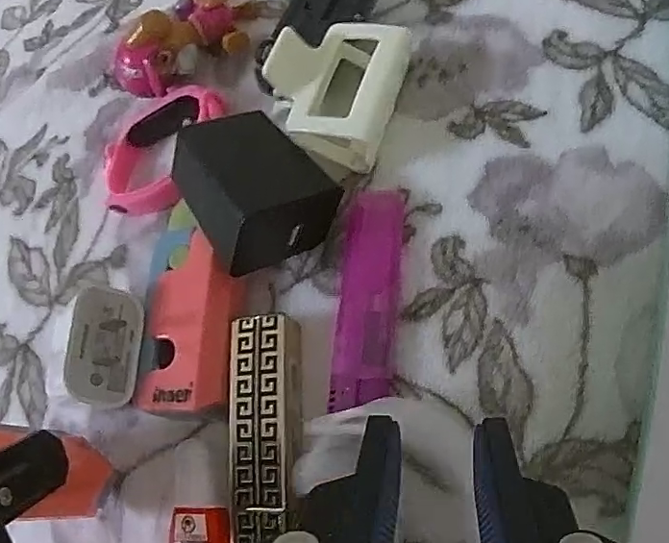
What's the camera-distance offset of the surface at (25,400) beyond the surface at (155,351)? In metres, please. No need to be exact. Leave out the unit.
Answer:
0.04
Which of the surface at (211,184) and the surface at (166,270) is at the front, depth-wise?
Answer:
surface at (211,184)
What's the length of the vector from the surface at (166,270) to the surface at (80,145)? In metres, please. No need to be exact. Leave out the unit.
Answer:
0.12
